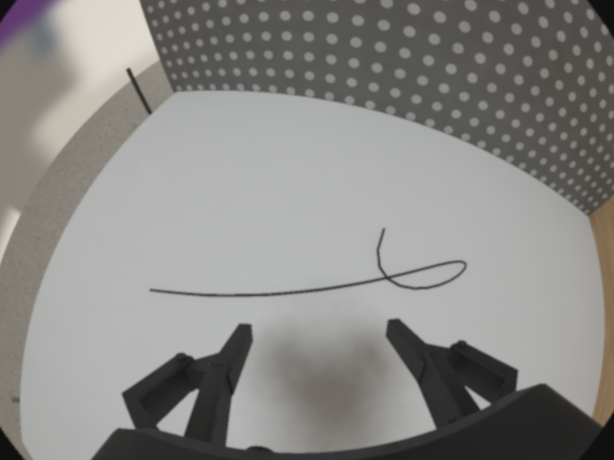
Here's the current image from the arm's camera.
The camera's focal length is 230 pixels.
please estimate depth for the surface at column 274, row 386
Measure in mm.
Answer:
172 millimeters
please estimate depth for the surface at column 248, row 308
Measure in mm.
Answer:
207 millimeters
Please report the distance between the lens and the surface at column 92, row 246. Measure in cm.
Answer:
23.5 centimeters
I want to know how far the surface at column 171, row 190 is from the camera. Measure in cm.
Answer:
27.5 centimeters
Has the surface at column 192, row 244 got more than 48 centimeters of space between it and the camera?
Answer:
No
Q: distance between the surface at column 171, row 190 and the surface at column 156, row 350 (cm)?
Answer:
21.2 centimeters
